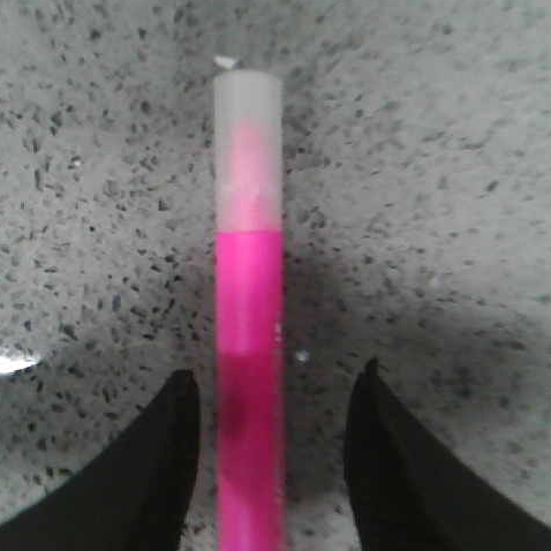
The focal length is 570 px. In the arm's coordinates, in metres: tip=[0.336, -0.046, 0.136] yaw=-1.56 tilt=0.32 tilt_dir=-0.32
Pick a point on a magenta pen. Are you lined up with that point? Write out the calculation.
Magenta pen: at (249, 345)
Where the gripper would land: (275, 410)
Gap right in the image ≈ -0.006 m
Gap up in the image ≈ 0.014 m
Image right, in the arm's axes = (cos(yaw), sin(yaw)) = (cos(-1.56), sin(-1.56)) = (0.011, -1.000)
Image up, in the arm's axes = (-sin(yaw), cos(yaw)) = (1.000, 0.011)
Move = gap right * image right + gap up * image up = -0.006 * (0.011, -1.000) + 0.014 * (1.000, 0.011) = (0.014, 0.006) m
New position = tip + move = (0.336, -0.046) + (0.014, 0.006) = (0.350, -0.040) m
Length of the move = sqrt(0.014^2 + 0.006^2) = 0.015 m
Lined up (within 0.02 m)? 0.015 < 0.02, so yes
